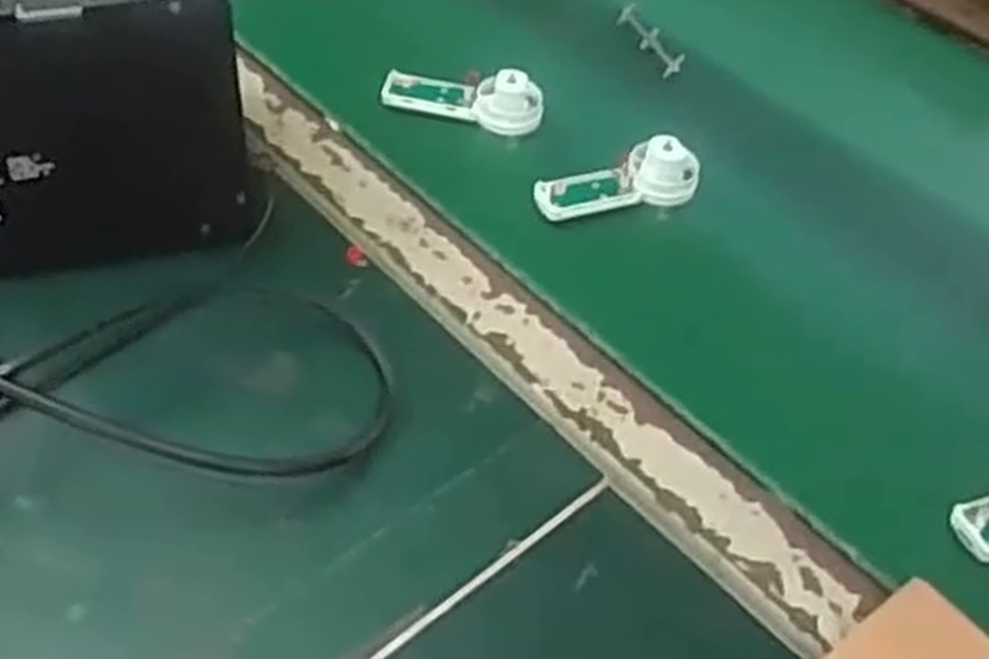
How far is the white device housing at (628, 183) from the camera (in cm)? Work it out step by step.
Edges: (543, 218), (698, 158)
Physical span: about 9.1 cm
Span in the image = sqrt((698 - 543)^2 + (218 - 158)^2) = 166 px
Focal length: about 1110 px
Depth = focal length * physical span / span in the image = 1110 * 9.1 / 166 = 60.8 cm
